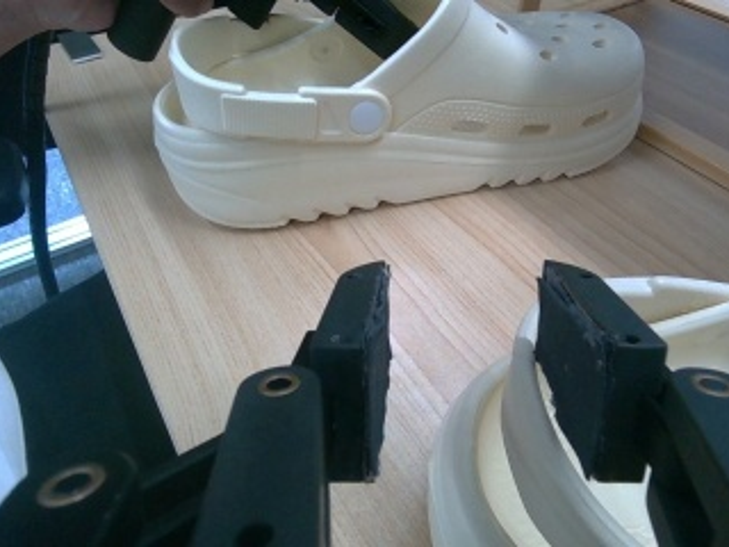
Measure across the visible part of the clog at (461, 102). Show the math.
Real size ≈ 24.8 cm
Opposite edges: (154, 130), (640, 86)
Size in pixels = √((640 − 154)² + (130 − 86)²) = 488 px
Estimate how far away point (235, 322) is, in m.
0.215
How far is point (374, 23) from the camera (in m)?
0.245
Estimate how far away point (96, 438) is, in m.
0.242
